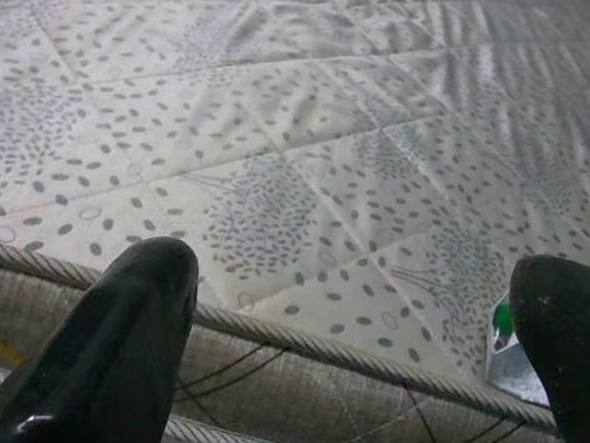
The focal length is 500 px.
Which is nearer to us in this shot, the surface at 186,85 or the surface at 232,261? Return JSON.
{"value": "surface at 232,261"}
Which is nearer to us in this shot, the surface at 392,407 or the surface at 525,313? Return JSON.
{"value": "surface at 525,313"}
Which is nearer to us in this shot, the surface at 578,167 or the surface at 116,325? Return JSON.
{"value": "surface at 116,325"}
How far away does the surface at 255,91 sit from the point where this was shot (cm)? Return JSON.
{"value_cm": 39.8}
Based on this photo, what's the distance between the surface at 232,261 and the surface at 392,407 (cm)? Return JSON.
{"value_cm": 12.0}
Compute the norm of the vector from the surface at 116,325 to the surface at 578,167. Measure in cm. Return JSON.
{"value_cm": 50.8}
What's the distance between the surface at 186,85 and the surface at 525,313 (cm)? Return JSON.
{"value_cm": 33.3}
